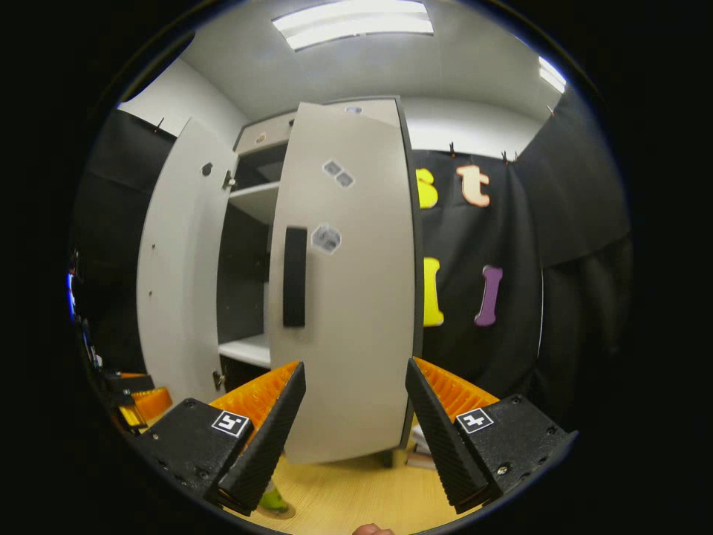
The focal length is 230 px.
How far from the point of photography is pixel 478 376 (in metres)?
0.80

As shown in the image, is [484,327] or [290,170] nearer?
[290,170]

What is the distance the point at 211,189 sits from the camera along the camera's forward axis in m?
0.46

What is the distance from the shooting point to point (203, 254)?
1.546 ft

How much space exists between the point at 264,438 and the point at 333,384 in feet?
1.06

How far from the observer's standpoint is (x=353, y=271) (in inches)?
14.58

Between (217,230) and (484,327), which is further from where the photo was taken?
(484,327)

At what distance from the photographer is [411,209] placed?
1.296 ft

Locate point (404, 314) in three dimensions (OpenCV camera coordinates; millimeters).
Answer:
(83, 91, 375)

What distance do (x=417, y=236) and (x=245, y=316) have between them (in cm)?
59.7

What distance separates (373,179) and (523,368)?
116.3cm

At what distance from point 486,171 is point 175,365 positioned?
1.47 m

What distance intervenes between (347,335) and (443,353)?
66.8 cm

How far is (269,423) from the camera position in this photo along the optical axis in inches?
2.69

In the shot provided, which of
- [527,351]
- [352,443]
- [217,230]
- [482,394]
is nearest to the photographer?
[482,394]

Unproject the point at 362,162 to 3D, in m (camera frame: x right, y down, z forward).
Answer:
(0.013, -0.238, 0.399)

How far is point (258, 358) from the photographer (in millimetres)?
446

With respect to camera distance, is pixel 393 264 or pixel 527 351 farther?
pixel 527 351

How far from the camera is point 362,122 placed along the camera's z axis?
0.41 m

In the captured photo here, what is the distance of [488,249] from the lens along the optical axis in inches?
33.67

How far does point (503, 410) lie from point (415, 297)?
1.070ft

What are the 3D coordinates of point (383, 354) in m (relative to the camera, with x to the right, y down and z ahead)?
(0.048, 0.169, 0.362)

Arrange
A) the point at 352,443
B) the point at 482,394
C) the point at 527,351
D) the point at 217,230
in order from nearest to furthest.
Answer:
the point at 482,394, the point at 352,443, the point at 217,230, the point at 527,351
